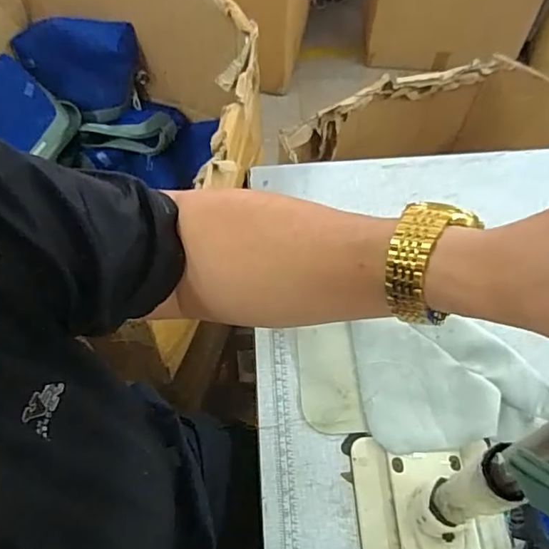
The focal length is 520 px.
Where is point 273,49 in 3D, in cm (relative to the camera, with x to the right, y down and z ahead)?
(-0.8, -82.8, 208.0)

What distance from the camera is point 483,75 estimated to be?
1381 millimetres

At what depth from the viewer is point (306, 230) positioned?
0.985 ft

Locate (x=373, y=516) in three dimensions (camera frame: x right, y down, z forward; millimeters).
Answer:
(120, 293, 597)

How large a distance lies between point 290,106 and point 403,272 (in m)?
2.104

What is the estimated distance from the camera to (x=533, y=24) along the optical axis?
2.227 metres

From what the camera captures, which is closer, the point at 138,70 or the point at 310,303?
the point at 310,303

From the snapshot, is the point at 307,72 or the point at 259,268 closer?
the point at 259,268

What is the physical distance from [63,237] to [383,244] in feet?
0.550

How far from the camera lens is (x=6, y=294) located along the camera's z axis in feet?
0.839

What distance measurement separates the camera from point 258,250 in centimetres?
31.3

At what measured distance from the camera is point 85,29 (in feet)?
3.400

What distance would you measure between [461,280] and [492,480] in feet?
0.880

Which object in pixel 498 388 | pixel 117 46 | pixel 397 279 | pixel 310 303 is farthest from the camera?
pixel 117 46

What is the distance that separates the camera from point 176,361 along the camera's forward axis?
77.9cm

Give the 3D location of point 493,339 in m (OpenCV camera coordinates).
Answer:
(0.303, 0.093, 0.725)

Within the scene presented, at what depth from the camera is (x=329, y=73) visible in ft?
7.484

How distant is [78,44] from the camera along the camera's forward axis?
104.1 centimetres

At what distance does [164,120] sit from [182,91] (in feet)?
0.316

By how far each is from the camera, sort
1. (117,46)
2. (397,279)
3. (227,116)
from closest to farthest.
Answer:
(397,279) → (227,116) → (117,46)

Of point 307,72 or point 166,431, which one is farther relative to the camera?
point 307,72

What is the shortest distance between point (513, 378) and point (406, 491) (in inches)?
8.22

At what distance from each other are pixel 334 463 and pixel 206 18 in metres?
0.810
